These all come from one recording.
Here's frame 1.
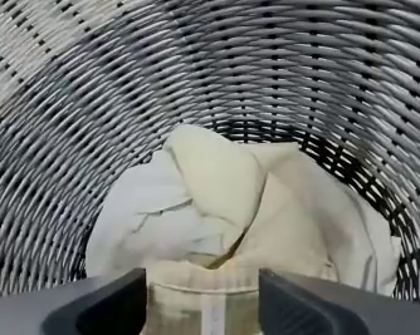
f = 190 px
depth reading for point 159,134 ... 22.1 cm.
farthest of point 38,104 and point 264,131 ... Point 264,131.
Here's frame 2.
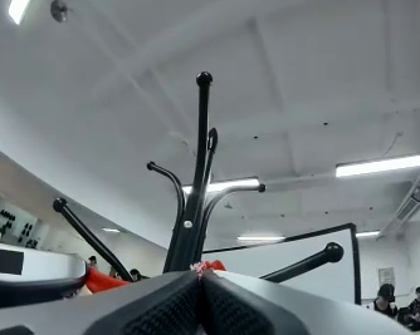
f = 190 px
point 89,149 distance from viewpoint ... 289.4 cm.
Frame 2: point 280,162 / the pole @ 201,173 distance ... 313.7 cm.
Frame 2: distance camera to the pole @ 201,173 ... 29.4 cm.
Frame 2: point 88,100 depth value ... 289.1 cm.
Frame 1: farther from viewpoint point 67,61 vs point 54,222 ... Point 54,222.
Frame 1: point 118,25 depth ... 14.0 cm.
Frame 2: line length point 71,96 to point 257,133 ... 317.6 cm.
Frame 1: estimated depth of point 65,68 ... 13.6 cm.
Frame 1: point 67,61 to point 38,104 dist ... 4.8 cm.
